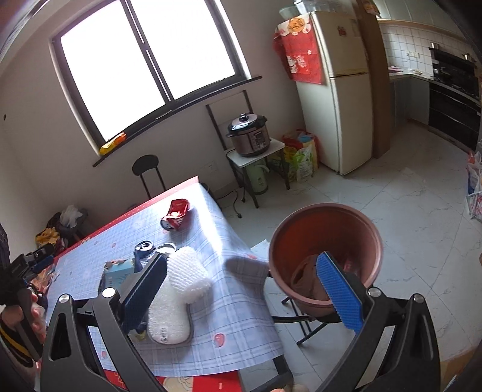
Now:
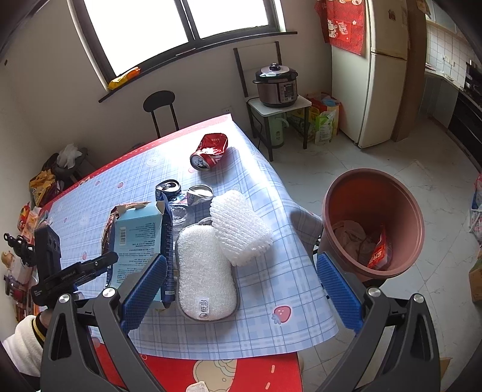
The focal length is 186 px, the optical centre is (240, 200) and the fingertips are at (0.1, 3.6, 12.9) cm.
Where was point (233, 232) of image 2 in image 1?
[179, 278]
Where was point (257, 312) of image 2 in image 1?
[205, 339]
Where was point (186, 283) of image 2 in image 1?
[152, 316]
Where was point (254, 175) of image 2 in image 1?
[206, 231]
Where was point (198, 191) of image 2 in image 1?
[164, 249]
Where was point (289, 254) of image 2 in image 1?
[222, 292]
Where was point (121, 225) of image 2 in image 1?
[109, 275]
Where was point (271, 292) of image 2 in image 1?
[212, 322]
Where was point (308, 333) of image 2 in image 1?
[240, 356]
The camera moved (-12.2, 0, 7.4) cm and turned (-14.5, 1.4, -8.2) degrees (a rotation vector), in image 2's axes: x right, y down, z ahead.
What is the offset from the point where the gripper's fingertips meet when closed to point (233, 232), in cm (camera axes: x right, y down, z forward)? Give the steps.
Same point in image 1: (179, 278)
Lens distortion: too large to triangulate
Estimated depth ≈ 25.3 cm
Right of the camera = (x − centre x) × depth / focal length = (233 − 240) × 25.3 / 186 = -1.0 cm
Down from the camera = (y − centre y) × depth / focal length = (232 − 200) × 25.3 / 186 = 4.4 cm
From the fingertips = (right, down, depth) − fingertips = (-1.0, 4.4, 25.3) − (0.1, 3.6, 12.9) = (-1.1, 0.8, 12.4) cm
Between the fingers? no
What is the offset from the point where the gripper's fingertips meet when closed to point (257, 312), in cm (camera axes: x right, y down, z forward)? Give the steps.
Same point in image 1: (205, 339)
Lens distortion: too large to triangulate
Estimated depth ≈ 23.0 cm
Right of the camera ≈ 2.5 cm
Down from the camera ≈ 16.0 cm
From the fingertips = (right, down, depth) − fingertips = (2.5, 16.0, 23.0) − (0.1, 3.6, 12.9) = (2.4, 12.4, 10.1) cm
Between the fingers? no
